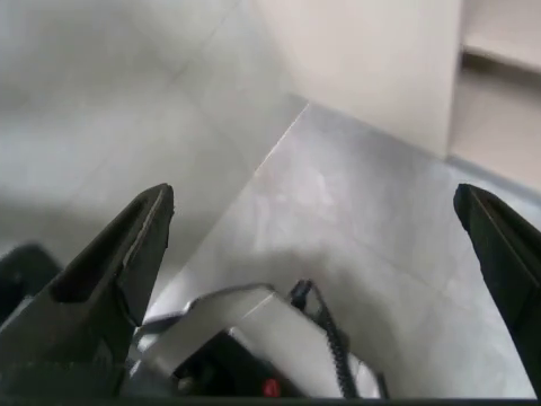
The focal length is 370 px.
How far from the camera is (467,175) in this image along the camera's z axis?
78.8 cm

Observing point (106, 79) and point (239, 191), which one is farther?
point (239, 191)

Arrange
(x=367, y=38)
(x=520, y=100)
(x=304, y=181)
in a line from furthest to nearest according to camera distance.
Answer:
(x=304, y=181) → (x=520, y=100) → (x=367, y=38)

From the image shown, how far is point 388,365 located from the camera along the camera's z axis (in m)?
0.727

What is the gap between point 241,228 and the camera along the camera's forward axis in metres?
0.979

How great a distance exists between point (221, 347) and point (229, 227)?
43.7 cm

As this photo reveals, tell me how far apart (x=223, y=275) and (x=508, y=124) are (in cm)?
72.1

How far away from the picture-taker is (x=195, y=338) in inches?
23.70

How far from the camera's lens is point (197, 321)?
24.28 inches

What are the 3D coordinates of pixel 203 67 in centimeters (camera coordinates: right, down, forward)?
(-12.3, -25.2, 69.2)

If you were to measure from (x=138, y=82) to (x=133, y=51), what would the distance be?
0.189ft

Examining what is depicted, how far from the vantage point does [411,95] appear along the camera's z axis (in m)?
0.557

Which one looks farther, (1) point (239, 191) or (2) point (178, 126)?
(1) point (239, 191)

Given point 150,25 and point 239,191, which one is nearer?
point 150,25

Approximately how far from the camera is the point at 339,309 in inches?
31.66

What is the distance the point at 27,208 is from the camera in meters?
0.632

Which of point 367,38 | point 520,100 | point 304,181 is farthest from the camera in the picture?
point 304,181

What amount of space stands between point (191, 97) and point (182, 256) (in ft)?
1.380

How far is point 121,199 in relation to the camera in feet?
2.427

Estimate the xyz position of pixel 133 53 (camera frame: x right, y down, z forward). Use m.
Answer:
(-0.217, -0.238, 0.598)

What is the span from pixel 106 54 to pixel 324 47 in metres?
0.343

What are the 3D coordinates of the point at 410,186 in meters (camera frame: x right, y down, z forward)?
(0.324, -0.038, 0.836)

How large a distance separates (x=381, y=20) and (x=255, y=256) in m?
0.628
